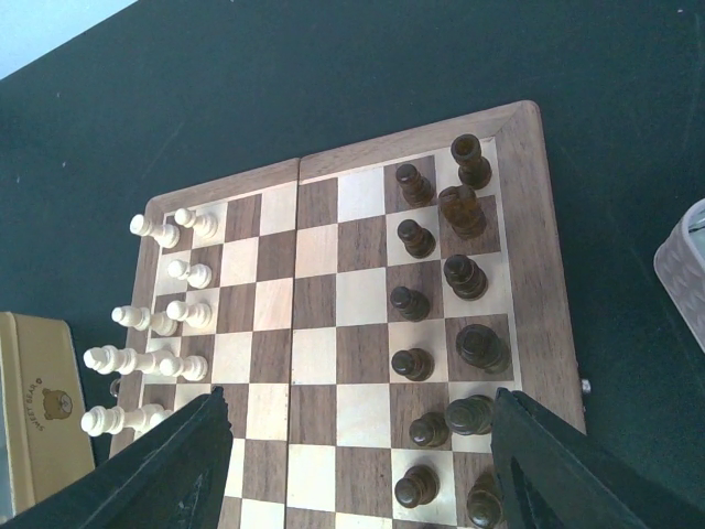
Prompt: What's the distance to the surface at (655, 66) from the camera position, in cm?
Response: Estimated at 22.4 cm.

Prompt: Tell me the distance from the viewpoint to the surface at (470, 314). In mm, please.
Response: 207 mm.

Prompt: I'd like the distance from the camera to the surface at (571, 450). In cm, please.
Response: The depth is 6.4 cm.

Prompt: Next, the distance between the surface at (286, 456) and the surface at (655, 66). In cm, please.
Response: I'd say 28.4 cm.

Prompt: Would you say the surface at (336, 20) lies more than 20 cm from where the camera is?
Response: yes

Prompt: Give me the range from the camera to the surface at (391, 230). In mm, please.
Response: Estimated at 238 mm.

